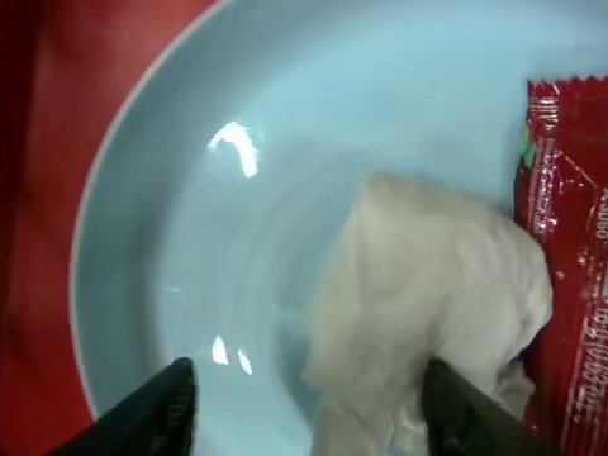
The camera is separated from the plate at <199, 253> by 123 mm.
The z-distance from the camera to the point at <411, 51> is 96 mm.
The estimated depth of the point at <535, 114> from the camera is 88 mm.
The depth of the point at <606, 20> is 80 mm.
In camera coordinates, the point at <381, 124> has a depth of 105 mm.
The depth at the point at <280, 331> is 122 mm.
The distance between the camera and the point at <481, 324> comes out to 86 mm.
